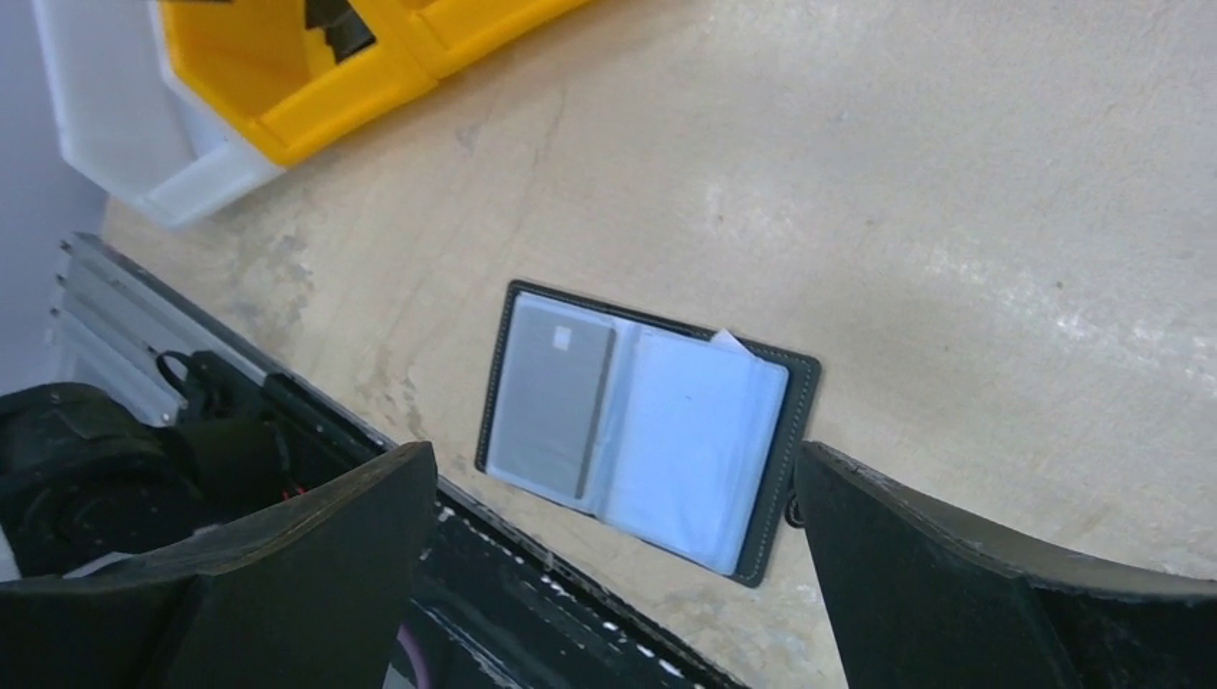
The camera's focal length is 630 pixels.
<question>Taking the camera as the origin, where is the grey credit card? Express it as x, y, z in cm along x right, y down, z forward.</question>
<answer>(-2.9, -0.8, 30.1)</answer>
